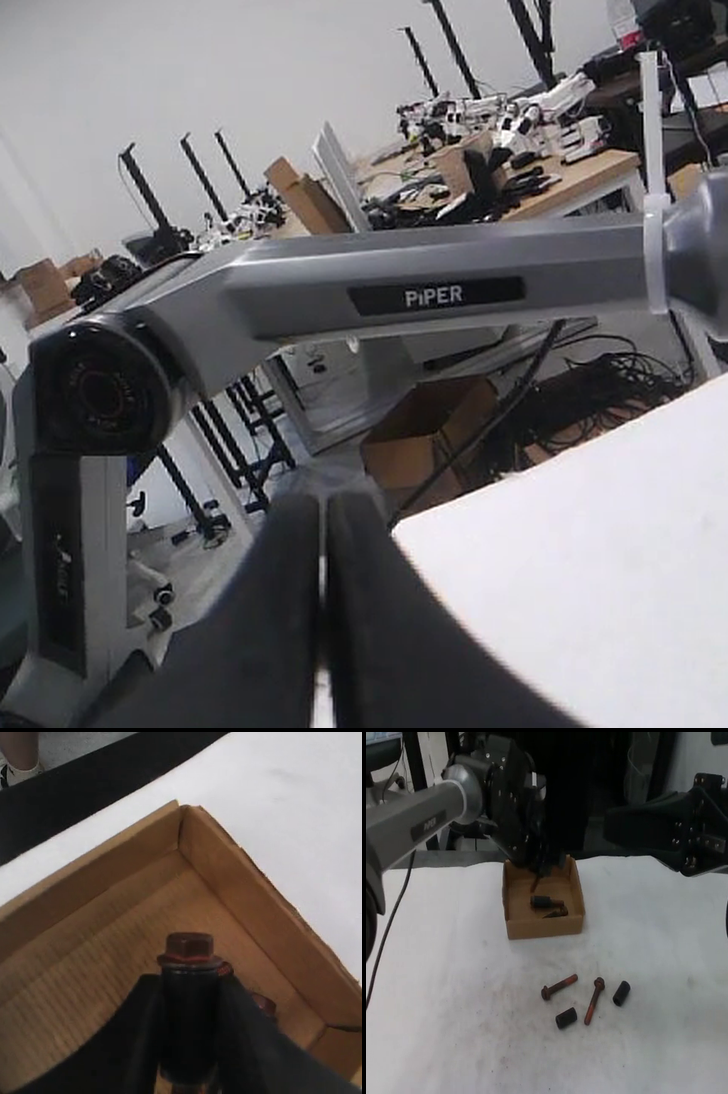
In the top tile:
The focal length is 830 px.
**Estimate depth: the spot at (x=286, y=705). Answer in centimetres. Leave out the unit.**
6.9

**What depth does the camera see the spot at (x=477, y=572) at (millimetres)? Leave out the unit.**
701

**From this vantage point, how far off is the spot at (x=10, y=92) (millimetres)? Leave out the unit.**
4502

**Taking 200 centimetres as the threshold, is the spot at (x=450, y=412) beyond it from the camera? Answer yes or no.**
Yes

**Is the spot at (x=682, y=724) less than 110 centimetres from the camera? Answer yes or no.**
Yes

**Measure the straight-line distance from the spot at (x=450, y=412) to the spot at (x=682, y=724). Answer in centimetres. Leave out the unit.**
190.1

